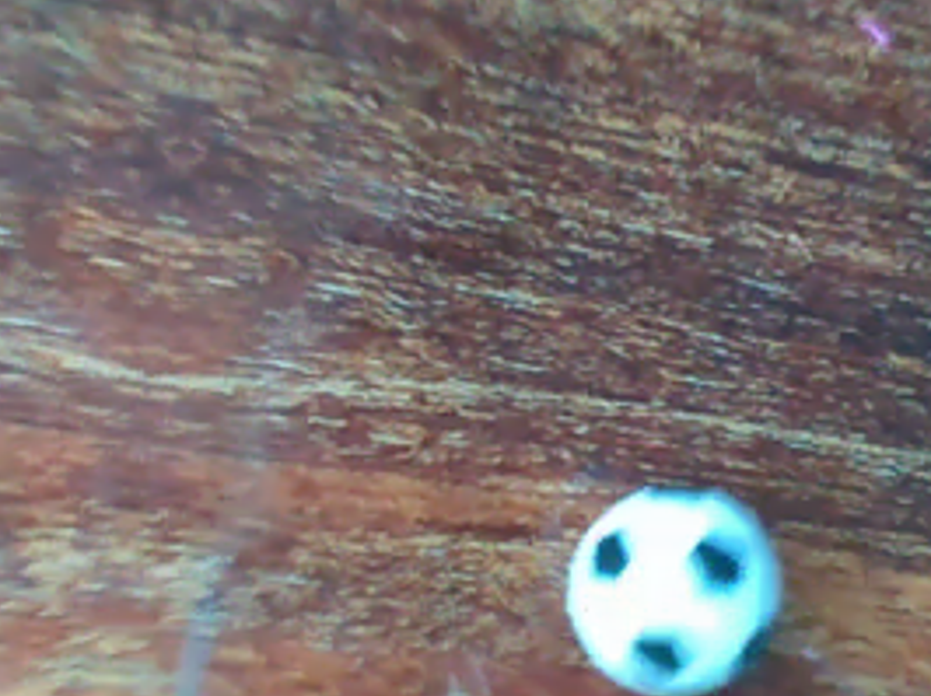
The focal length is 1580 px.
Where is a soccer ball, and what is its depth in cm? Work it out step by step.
Location: (677, 575)
Opposite edges: (568, 596), (778, 596)
Size in pixels = 778 - 568 = 210 px
Real size ≈ 3.7 cm
Distance from the camera = focal length · real size / size in pixels = 1580 · 3.7 / 210 = 27.8 cm
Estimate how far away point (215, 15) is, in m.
0.276
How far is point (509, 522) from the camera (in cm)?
28.9
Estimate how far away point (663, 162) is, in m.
0.286
